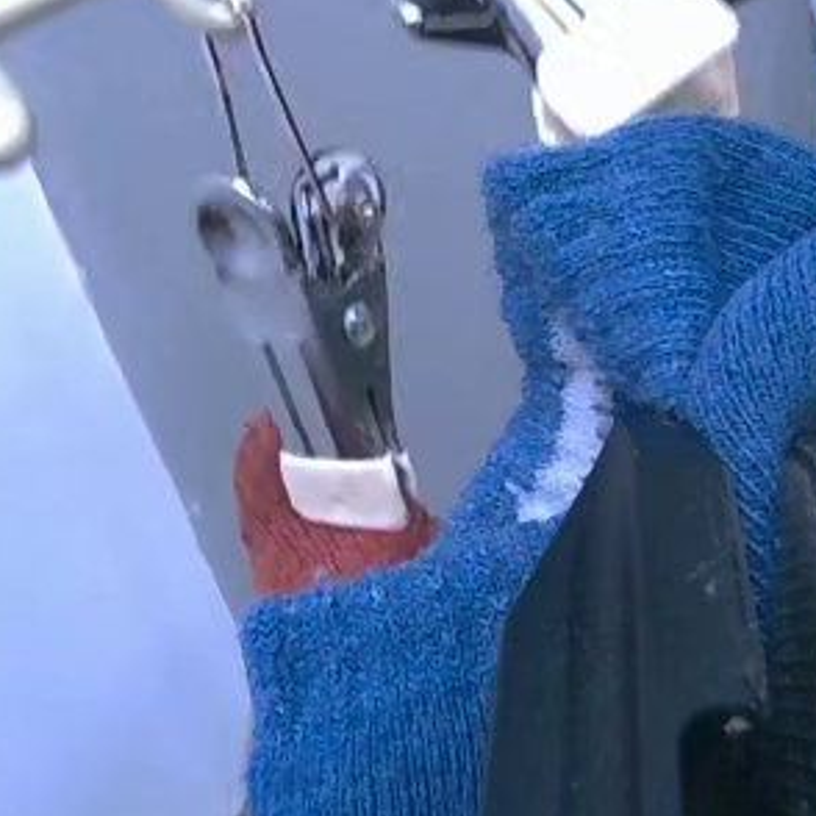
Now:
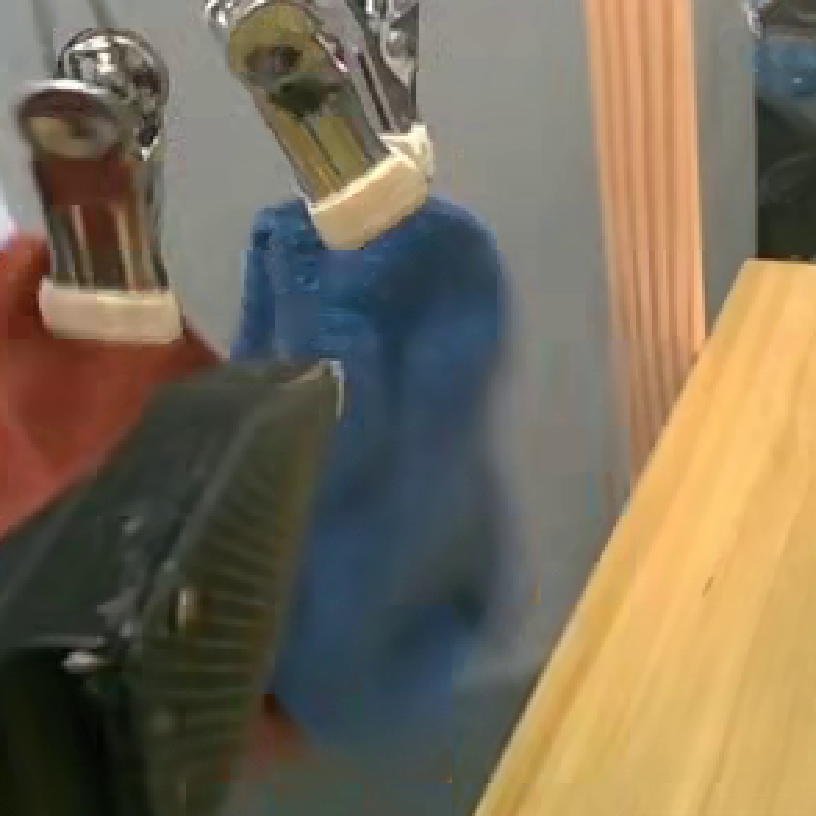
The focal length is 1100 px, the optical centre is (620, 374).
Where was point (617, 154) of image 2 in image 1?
hidden
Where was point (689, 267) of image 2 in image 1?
hidden
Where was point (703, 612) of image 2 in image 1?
hidden
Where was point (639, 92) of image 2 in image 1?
hidden
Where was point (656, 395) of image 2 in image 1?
hidden
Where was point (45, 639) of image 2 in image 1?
on the gripper
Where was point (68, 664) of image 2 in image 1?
on the gripper
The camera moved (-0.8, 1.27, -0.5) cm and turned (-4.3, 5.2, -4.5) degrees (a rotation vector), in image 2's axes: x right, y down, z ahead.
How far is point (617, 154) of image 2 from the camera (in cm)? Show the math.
Match in image 1: hidden, so can't triangulate
Depth by eye ~ 45.4 cm
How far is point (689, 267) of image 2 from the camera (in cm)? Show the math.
Match in image 1: hidden, so can't triangulate
Depth by eye ~ 47.6 cm
